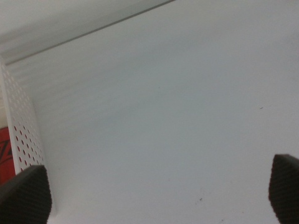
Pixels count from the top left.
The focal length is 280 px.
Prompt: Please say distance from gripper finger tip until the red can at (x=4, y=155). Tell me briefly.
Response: Looks like 36.8 centimeters.

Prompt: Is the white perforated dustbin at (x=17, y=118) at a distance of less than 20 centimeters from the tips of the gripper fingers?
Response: No

